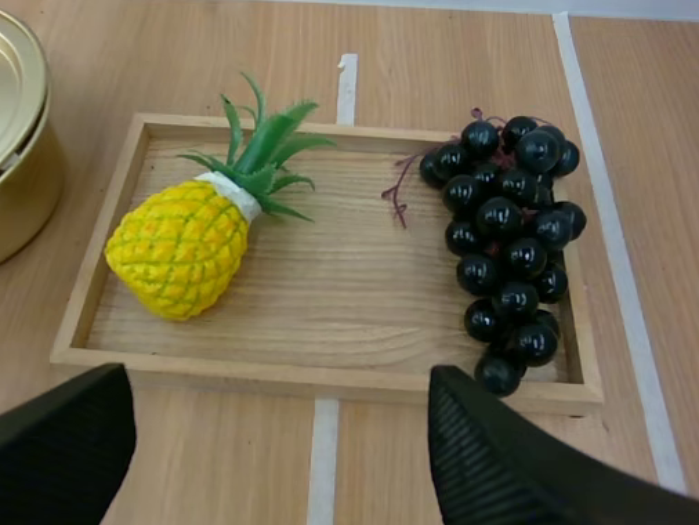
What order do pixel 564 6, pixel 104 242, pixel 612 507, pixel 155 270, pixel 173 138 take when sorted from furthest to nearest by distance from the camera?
1. pixel 564 6
2. pixel 173 138
3. pixel 104 242
4. pixel 155 270
5. pixel 612 507

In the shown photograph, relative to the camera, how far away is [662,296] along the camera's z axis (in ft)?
0.991

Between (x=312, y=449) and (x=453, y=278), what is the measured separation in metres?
0.116

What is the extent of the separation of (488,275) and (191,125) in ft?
0.652

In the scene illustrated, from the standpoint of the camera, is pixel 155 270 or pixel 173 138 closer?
pixel 155 270

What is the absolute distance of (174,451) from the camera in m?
0.258

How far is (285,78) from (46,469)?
33.5 cm

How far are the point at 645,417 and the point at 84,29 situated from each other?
451 mm

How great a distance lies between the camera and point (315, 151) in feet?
1.097

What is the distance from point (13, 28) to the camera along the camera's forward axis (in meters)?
0.286

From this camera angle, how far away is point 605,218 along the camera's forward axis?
32.5cm

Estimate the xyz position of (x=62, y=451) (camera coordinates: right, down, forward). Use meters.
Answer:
(-0.048, 0.031, 0.089)

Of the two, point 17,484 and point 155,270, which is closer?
point 17,484

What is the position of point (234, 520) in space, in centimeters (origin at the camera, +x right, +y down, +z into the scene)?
(-5.2, 11.7, 24.5)

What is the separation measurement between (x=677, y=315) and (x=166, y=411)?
0.910 ft

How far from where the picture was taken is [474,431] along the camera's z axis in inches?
3.44

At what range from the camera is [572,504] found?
0.205 ft

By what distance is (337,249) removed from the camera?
303mm

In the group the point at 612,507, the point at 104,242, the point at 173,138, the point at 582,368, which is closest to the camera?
the point at 612,507

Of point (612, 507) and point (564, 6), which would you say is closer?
point (612, 507)

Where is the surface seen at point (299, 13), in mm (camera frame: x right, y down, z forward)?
(-39, -195, 409)

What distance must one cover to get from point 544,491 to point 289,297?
230 mm

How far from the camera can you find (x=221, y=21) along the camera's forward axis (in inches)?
15.85
